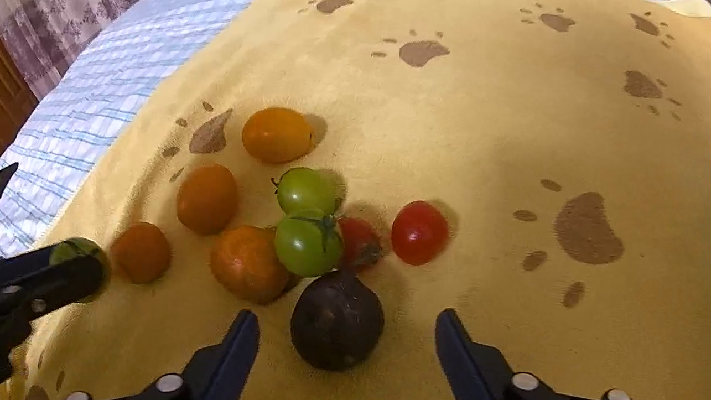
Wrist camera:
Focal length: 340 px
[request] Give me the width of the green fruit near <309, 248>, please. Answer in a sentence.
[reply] The green fruit near <309, 248> has a width of 28 millimeters.
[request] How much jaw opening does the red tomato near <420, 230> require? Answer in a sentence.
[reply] Measured across, the red tomato near <420, 230> comes to 27 millimeters.
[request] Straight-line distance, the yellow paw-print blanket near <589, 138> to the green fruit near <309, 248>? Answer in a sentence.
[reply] Taking depth into account, the yellow paw-print blanket near <589, 138> and the green fruit near <309, 248> are 182 millimeters apart.
